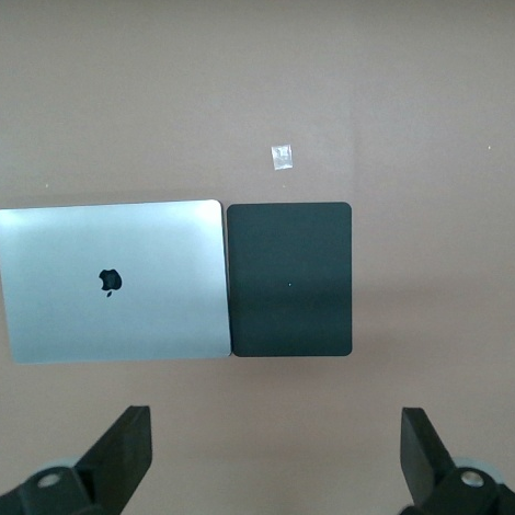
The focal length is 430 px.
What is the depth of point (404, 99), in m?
0.533
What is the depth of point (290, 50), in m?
0.529
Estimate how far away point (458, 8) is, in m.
0.518
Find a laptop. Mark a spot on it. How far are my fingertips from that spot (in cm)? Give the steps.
Where the fingertips would meet: at (277, 417), depth ~ 16.4 cm
Laptop: at (106, 282), depth ~ 56.2 cm
Ahead = object depth - fingertip depth = 56.2 - 16.4 = 39.8 cm
Right of the fingertips ~ -25.1 cm
Down from the fingertips ~ -2.9 cm
Total distance = sqrt(ahead**2 + right**2 + down**2) = sqrt(39.8**2 + (-25.1)**2 + (-2.9)**2) = 47.1 cm
